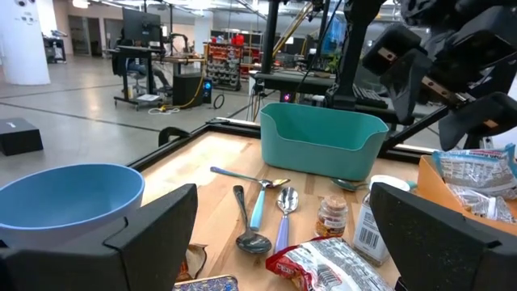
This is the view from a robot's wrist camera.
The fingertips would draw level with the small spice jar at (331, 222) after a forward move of 20.9 cm.
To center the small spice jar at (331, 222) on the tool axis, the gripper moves 8.7 cm right and 16.4 cm down.
